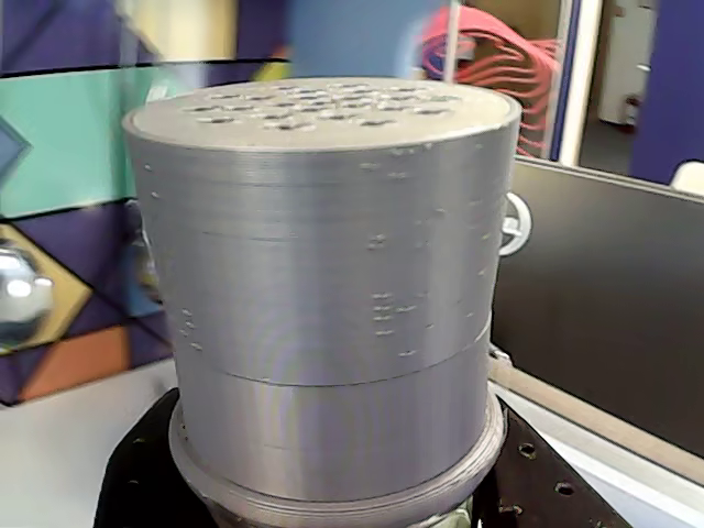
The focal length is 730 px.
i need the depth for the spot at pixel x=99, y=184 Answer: 25.7cm.
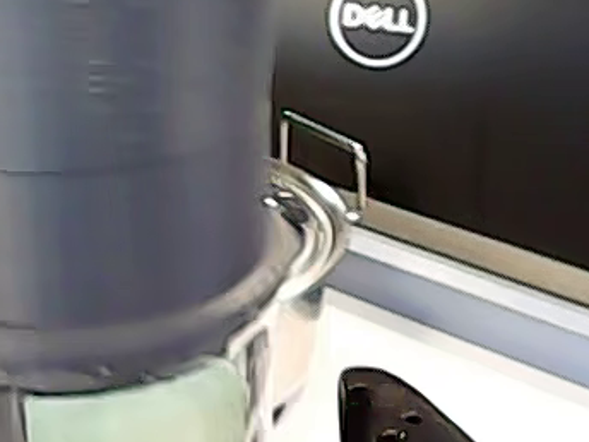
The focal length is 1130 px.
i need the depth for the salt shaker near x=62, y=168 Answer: 9.8cm.
